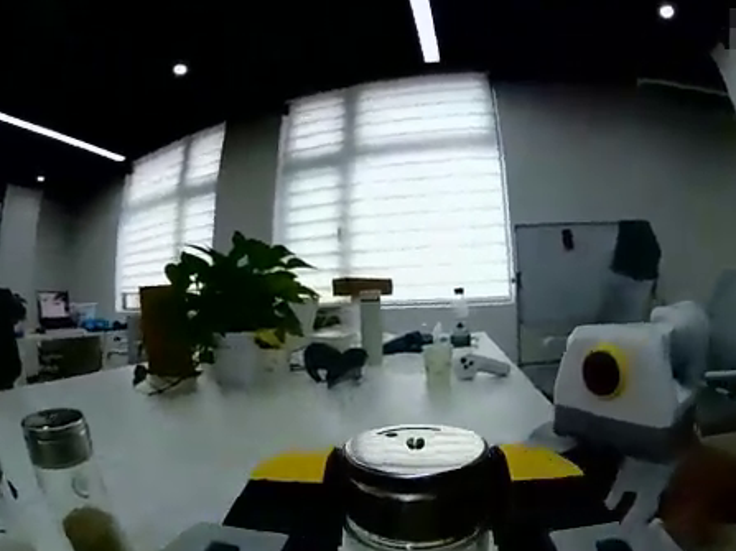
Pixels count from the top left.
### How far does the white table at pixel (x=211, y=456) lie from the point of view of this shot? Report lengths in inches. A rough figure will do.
15 in

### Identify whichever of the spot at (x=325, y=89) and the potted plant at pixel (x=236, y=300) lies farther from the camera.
the spot at (x=325, y=89)

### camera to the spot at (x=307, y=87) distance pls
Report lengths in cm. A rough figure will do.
267 cm

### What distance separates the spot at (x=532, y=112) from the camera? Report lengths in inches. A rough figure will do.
82 in

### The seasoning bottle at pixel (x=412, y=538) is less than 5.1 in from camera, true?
yes

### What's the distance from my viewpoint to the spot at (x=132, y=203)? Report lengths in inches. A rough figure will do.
131 in

